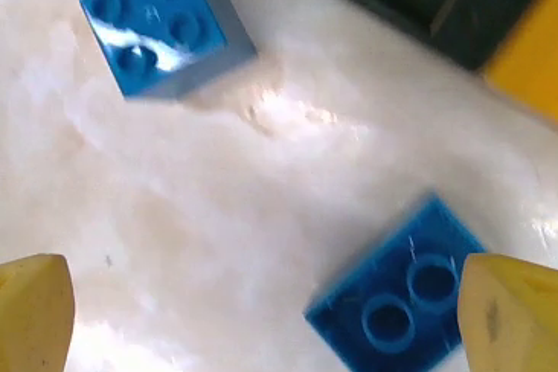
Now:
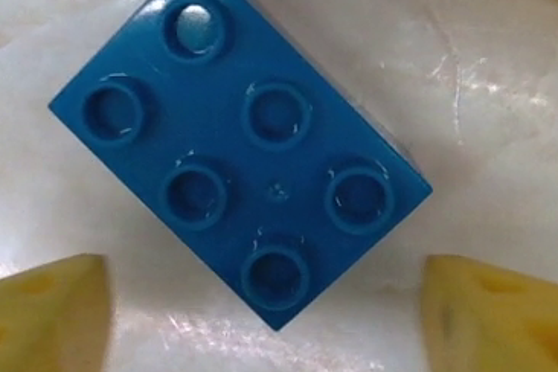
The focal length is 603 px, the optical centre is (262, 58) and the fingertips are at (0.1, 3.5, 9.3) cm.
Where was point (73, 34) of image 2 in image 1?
[317, 136]
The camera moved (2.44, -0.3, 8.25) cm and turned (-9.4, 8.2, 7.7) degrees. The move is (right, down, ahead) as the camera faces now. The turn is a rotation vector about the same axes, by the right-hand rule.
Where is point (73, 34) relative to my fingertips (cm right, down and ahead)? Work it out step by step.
Same point in image 1: (317, 136)
Lens distortion: small
Corrected for the turn = (317, 136) rotated by (9.4, -8.2, -7.7) degrees = (234, 34)
Disparity in x = 234 - 73 = 161 px
Pixels from centre = 234 - 262 = -28 px
Depth = (focal length * move right - pixels from centre * move ahead) / disparity = (603 * 2.44 - (-28) * 8.25) / 161 = (1471.32 - (-231)) / 161 = 1702.32 / 161 = 10.6 cm
Right of the camera = (x - centre x) * depth / focal length = (73 - 262) * 10.6 / 603 = -3.3 cm
Down from the camera = (y - centre y) * depth / focal length = (34 - 58) * 10.6 / 603 = -0.4 cm
Offset = (right, down, depth) - fingertips = (-3.3, -0.4, 10.6) - (0.1, 3.5, 9.3) = (-3.4, -3.9, 1.3) cm
Between the fingers? no
